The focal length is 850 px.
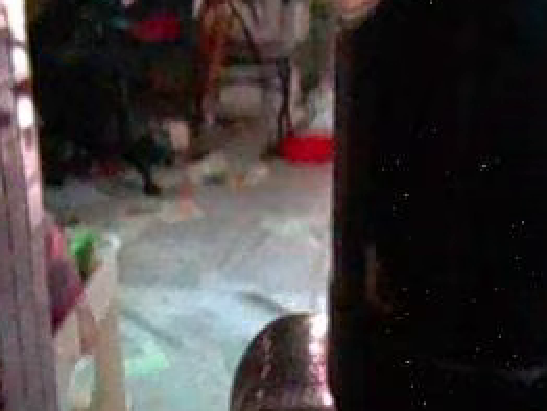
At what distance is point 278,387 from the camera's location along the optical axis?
0.246 feet

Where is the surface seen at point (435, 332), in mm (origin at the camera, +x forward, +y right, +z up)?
(57, 11, -9)

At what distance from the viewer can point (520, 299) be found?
0.181 ft

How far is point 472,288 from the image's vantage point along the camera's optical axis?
56 millimetres

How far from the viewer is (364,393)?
6.1cm

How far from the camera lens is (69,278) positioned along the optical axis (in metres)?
1.106

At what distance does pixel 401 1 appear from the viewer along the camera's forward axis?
60mm

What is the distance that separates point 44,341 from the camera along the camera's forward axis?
2.827ft

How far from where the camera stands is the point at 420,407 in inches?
2.29

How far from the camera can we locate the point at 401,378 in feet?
0.192
